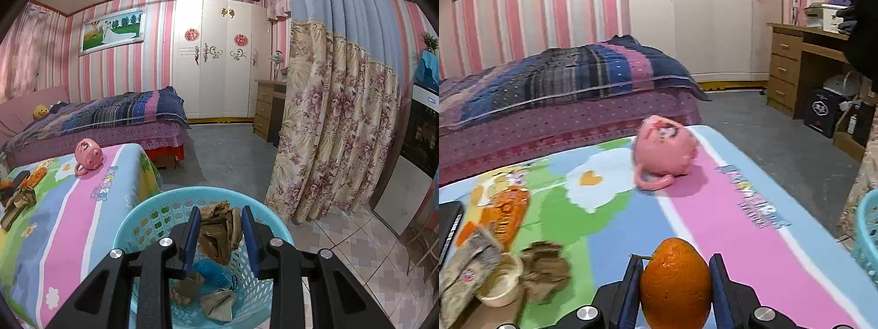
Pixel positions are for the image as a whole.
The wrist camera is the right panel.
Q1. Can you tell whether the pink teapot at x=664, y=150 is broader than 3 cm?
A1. Yep

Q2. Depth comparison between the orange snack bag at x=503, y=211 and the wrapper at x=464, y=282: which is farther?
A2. orange snack bag

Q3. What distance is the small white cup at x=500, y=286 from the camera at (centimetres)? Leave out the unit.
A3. 21.7

